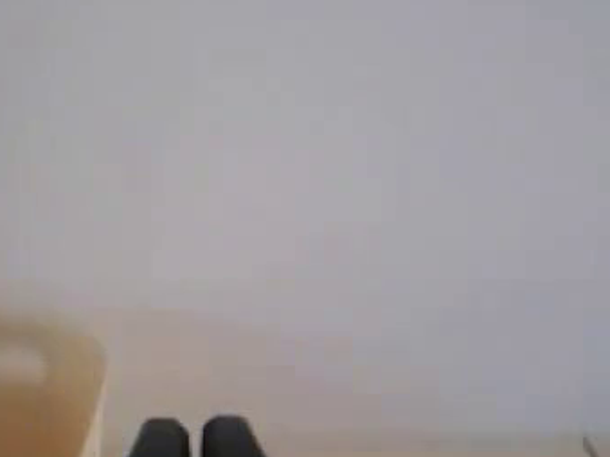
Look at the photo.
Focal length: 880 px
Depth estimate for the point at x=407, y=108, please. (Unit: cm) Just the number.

54.8

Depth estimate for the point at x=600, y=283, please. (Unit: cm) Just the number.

63.5

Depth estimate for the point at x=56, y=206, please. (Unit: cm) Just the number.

55.0

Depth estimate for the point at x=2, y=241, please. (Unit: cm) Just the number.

55.9

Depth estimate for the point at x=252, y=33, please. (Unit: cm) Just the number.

51.1

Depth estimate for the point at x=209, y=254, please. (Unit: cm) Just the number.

58.3

